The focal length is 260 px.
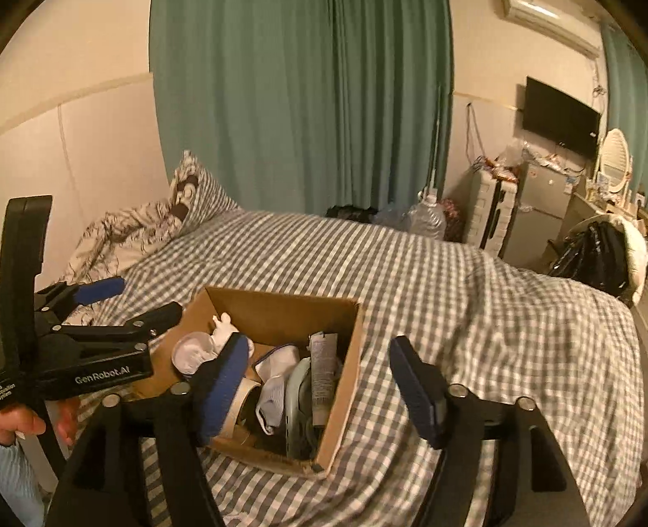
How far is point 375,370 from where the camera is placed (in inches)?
12.46

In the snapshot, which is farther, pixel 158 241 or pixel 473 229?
pixel 473 229

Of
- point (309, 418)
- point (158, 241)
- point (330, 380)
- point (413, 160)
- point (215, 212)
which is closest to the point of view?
point (309, 418)

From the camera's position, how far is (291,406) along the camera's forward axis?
0.229 m

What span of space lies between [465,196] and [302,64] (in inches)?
60.71

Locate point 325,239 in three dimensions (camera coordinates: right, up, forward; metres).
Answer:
(0.002, 0.052, 0.556)

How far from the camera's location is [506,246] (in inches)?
57.71

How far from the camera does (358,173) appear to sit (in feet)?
7.058

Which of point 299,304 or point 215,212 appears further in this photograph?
point 215,212

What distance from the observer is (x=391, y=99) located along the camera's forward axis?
5.584 feet

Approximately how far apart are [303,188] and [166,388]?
1608 millimetres

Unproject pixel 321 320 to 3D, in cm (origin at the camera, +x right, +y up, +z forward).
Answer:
(-0.3, -7.0, 31.2)

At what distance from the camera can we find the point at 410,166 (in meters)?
1.956

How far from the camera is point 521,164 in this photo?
1.250 meters

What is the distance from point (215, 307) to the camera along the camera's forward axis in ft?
1.155

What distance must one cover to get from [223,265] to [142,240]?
19.4cm

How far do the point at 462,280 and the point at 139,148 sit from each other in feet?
2.989

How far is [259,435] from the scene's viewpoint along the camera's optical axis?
25.5 centimetres

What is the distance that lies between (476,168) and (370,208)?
3.366ft

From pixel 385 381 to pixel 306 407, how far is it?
4.54 inches

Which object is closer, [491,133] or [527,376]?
[527,376]

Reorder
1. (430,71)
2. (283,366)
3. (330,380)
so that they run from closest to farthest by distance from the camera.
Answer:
1. (330,380)
2. (283,366)
3. (430,71)

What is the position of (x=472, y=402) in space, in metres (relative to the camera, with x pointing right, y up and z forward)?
(0.052, -0.048, 0.069)
